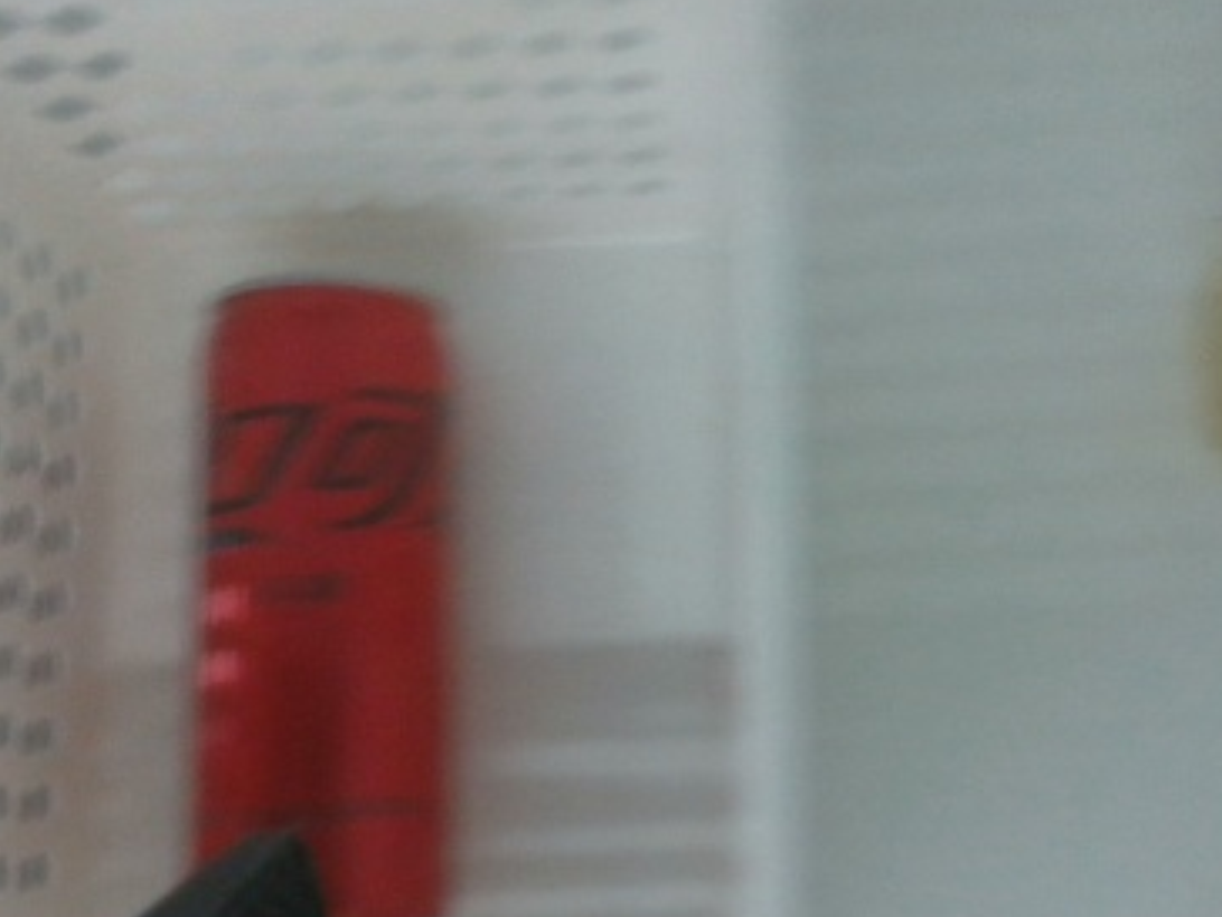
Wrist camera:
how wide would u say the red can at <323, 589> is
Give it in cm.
Around 4.9 cm across.
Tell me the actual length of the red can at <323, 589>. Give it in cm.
Roughly 11.8 cm.
